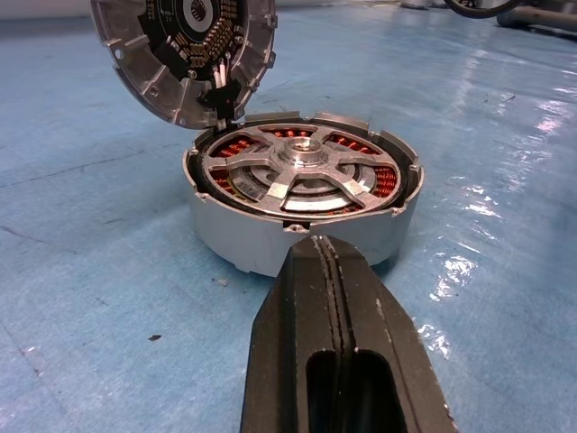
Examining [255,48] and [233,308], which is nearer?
[233,308]

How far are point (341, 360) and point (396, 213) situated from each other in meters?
0.073

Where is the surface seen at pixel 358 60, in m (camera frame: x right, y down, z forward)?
(0.080, -0.177, 0.398)

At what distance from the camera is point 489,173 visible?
0.695 feet

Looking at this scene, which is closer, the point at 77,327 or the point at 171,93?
the point at 77,327

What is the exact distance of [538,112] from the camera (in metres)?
0.312

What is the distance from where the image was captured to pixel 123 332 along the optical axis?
0.367 ft

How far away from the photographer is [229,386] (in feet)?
0.327

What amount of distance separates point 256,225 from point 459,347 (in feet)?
0.252

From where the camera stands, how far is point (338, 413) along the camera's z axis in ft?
0.206

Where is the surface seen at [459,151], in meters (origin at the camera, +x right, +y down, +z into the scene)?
(0.115, -0.044, 0.235)

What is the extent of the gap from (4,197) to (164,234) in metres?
0.085

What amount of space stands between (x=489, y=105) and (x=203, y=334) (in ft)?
1.059

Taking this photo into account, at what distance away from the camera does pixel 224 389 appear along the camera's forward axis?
9.9 cm

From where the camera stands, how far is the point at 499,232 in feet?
0.541

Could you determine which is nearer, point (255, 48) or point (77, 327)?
point (77, 327)

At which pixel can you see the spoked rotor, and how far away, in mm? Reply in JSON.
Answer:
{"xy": [302, 170], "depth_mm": 139}

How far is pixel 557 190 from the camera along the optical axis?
199mm
